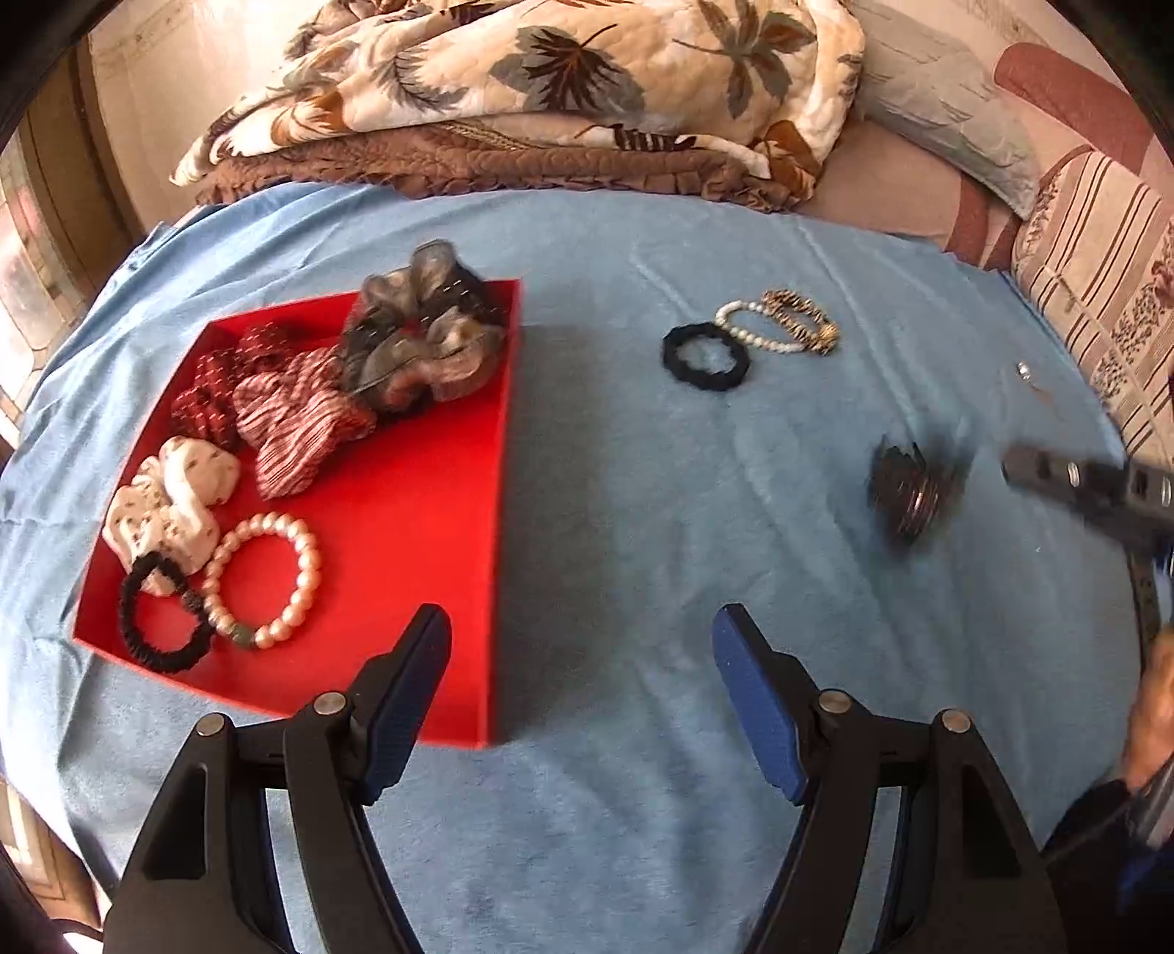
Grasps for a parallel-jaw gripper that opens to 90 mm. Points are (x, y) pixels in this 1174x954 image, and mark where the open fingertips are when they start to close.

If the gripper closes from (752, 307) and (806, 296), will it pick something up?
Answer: No

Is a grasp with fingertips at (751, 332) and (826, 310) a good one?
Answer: No

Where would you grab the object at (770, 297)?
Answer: [[745, 316], [820, 298]]

